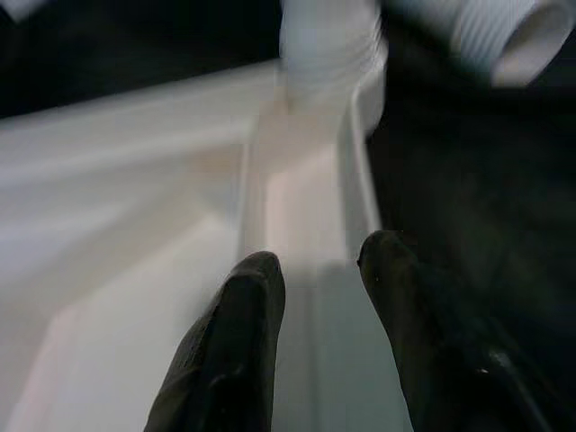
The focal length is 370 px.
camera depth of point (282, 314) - 9.2 centimeters
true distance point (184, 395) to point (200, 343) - 0.9 centimeters
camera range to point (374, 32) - 16.2 centimeters
